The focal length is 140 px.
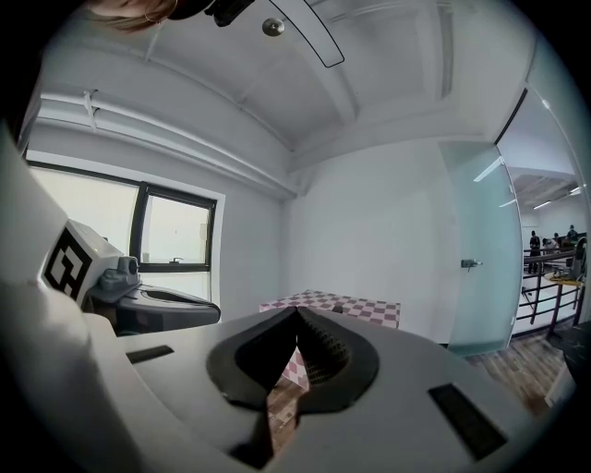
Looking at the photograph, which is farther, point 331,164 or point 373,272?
point 331,164

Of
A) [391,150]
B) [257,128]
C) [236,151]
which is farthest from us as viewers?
[257,128]

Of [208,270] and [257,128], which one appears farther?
[257,128]

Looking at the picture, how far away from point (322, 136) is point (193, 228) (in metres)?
2.531

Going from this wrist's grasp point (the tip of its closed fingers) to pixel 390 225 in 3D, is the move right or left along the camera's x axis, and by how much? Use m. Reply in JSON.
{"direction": "right", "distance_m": 1.049}

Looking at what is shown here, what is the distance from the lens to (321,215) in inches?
75.25

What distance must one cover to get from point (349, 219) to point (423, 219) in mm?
845

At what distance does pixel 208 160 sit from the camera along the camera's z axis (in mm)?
1136

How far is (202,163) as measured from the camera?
121.6cm

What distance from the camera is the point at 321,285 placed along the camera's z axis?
5.916 ft

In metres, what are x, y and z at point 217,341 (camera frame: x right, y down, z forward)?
(-0.034, 0.046, 0.047)

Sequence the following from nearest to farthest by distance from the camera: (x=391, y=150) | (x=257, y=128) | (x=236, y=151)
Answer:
(x=236, y=151) < (x=391, y=150) < (x=257, y=128)

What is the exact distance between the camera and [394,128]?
57.28 inches

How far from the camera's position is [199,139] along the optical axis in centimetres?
90.7

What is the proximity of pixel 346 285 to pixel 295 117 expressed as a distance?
273.2cm

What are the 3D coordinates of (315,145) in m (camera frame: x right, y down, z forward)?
(0.334, -1.621, 2.227)

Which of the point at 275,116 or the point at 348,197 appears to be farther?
the point at 275,116

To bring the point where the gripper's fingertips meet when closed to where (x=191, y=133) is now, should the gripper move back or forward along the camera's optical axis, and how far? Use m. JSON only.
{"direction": "forward", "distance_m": 0.725}

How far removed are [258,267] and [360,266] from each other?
1.364 meters

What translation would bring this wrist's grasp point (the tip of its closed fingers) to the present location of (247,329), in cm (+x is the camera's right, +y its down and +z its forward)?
(-1.9, -0.3, -4.2)

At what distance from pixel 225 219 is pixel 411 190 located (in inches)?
85.41

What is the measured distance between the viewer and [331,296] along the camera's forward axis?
1.111m

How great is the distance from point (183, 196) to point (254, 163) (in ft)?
3.098

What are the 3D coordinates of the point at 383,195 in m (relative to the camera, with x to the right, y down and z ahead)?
(1.017, -0.478, 1.446)

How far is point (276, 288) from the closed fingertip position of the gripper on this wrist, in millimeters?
2264

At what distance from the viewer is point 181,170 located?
3.741 feet

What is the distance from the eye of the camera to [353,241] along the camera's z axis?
1.625 metres
